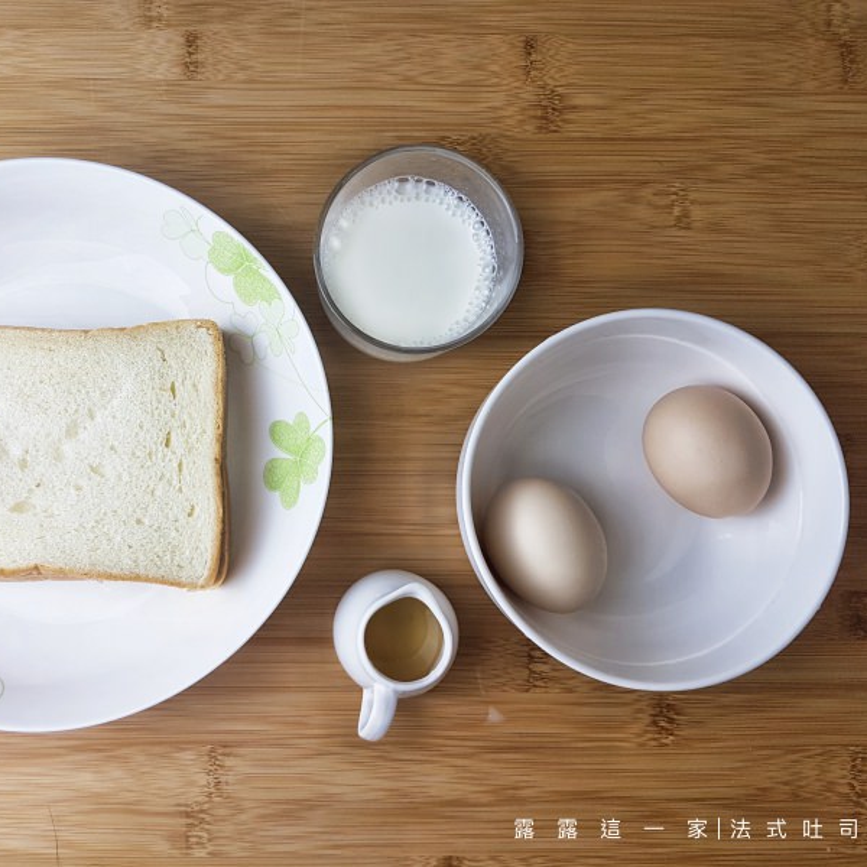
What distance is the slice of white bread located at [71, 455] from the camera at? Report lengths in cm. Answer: approximately 45.6 cm
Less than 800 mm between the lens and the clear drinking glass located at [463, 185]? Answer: yes
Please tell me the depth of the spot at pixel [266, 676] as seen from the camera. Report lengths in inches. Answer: approximately 18.1 in
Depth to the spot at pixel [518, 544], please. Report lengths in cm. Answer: approximately 42.4 cm
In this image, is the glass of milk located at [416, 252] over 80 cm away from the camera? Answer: no
